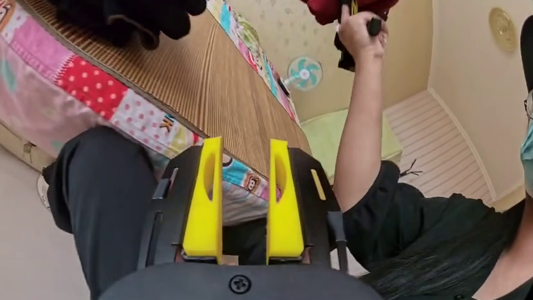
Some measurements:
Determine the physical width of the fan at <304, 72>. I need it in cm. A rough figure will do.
38 cm.
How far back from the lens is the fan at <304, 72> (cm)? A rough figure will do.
183 cm.
